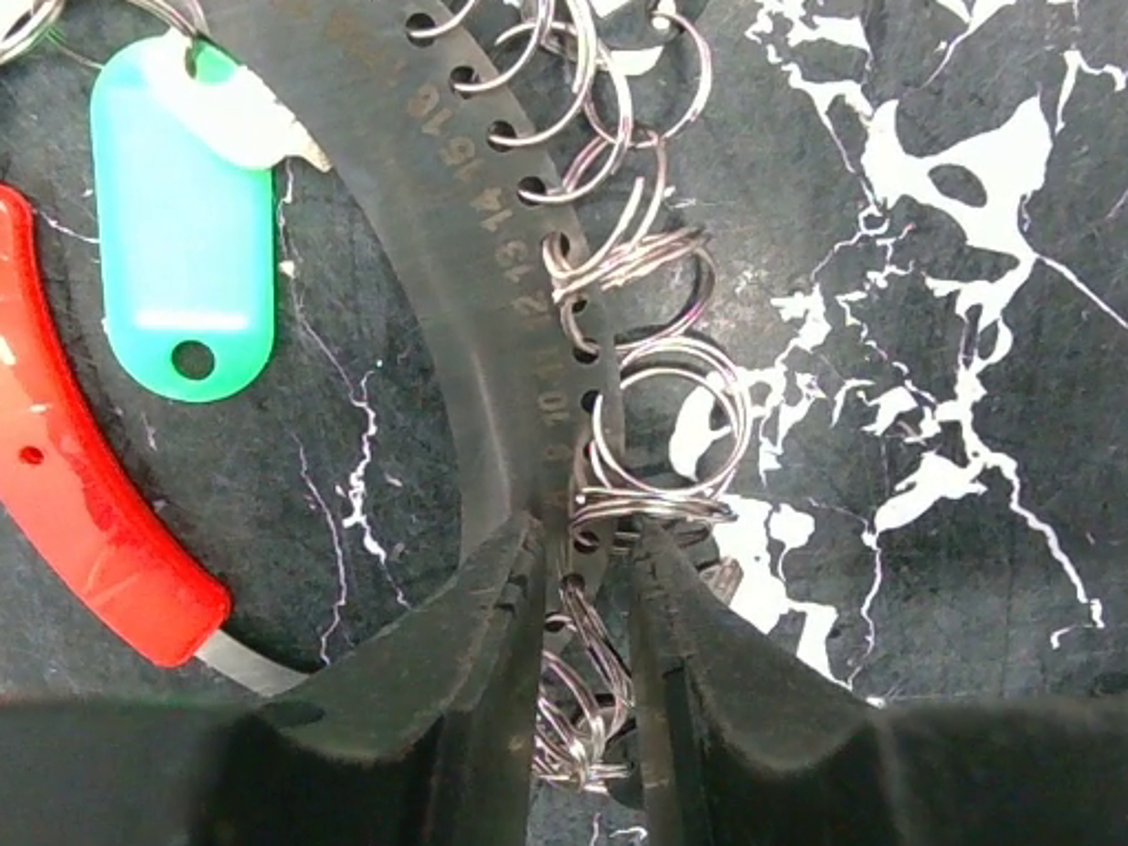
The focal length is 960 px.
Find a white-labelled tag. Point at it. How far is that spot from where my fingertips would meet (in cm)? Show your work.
Where the fingertips would meet: pixel (581, 540), depth: about 14.9 cm
White-labelled tag: pixel (232, 113), depth: about 12.2 cm
Ahead = object depth - fingertip depth = 12.2 - 14.9 = -2.7 cm
Right of the fingertips: about -4.4 cm
Down from the fingertips: about -5.8 cm
Distance = sqrt(ahead^2 + right^2 + down^2) = sqrt((-2.7)^2 + (-4.4)^2 + (-5.8)^2) = 7.8 cm
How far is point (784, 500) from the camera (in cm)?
15.7
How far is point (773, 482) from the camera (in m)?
0.155
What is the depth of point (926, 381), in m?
0.150
